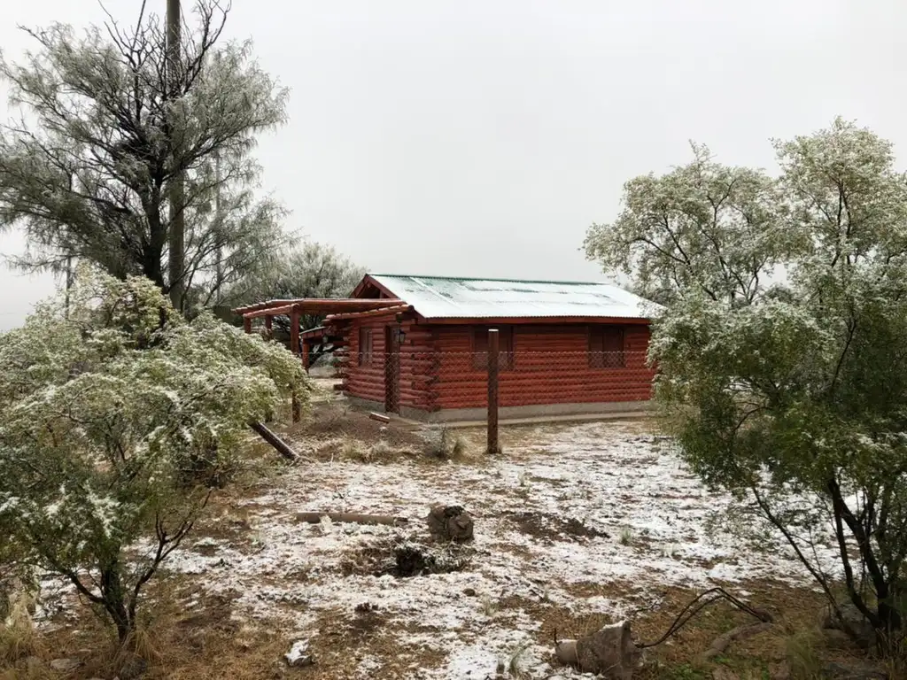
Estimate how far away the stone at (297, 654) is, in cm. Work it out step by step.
Edge pixels: (284, 656), (313, 656)
True span ~ 17.4 cm
Apparent span = 313 - 284 = 29 px
Focal length ~ 590 px
Depth = focal length * true span / apparent span = 590 * 17.4 / 29 = 354.0 cm
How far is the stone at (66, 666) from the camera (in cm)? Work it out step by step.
Edge pixels: (50, 665), (79, 665)
True span ~ 17.1 cm
Apparent span = 79 - 50 = 29 px
Depth = focal length * true span / apparent span = 590 * 17.1 / 29 = 347.9 cm
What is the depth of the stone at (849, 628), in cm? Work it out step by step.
Edge pixels: (825, 610), (876, 636)
True span ~ 35.3 cm
Apparent span = sqrt((876 - 825)**2 + (636 - 610)**2) = 57 px
Depth = focal length * true span / apparent span = 590 * 35.3 / 57 = 365.4 cm
